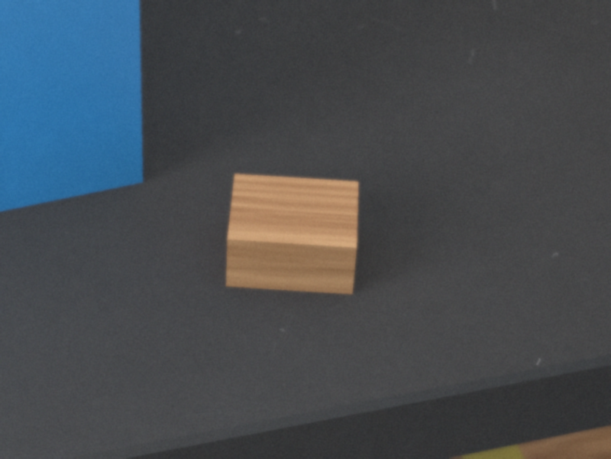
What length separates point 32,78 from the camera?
46.5 cm

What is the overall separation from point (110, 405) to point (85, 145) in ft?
0.28

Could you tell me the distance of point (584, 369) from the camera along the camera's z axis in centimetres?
45.7

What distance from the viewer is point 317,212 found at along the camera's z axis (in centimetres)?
47.1

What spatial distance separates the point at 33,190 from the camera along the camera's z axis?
491mm

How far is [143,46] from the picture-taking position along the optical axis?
1.827 ft

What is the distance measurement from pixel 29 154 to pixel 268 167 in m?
0.07

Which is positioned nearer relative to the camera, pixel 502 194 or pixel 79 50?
pixel 79 50

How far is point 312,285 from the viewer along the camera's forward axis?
1.545 ft

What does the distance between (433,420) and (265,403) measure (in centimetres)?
4.7

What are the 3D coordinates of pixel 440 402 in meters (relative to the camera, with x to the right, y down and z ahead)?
(0.036, 0.045, 0.448)

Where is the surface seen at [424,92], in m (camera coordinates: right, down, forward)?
(0.038, -0.044, 0.545)

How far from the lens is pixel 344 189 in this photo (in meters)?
0.48

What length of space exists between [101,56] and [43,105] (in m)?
0.02

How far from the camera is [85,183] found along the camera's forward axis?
0.50 metres

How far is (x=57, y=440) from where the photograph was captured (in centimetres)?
42.7

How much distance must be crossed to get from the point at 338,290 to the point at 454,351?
38 mm

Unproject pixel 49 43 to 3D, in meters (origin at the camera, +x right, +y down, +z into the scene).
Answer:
(-0.069, -0.050, 0.460)

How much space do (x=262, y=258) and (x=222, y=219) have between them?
0.03m
